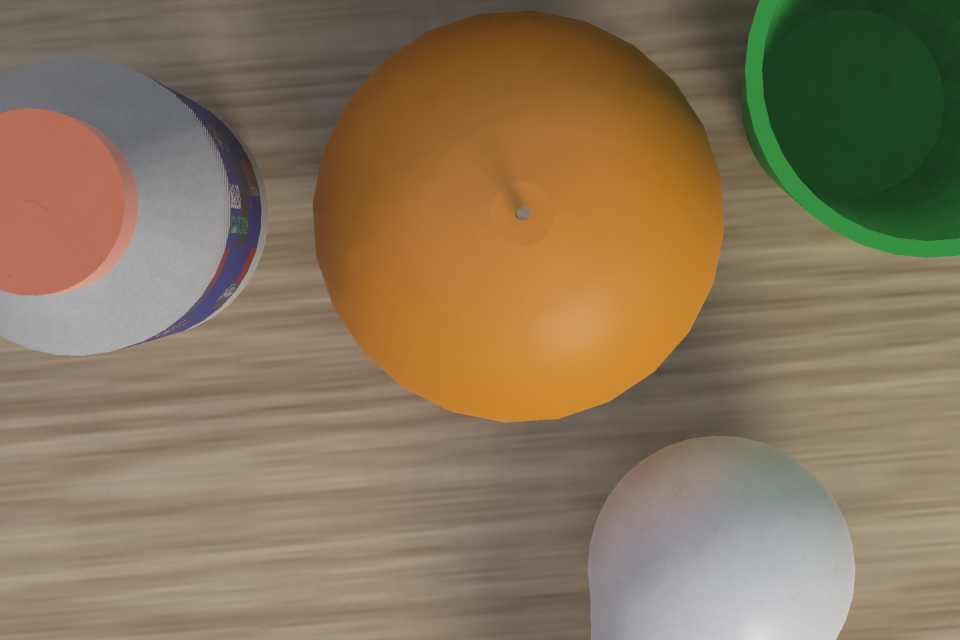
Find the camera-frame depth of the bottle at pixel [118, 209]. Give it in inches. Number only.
12.8
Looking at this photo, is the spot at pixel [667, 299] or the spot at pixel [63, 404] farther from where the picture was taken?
spot at pixel [63, 404]
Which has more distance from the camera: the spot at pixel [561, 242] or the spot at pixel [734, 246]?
spot at pixel [734, 246]
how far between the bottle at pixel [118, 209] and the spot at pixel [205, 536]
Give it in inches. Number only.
5.2
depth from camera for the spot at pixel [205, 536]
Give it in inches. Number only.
17.3
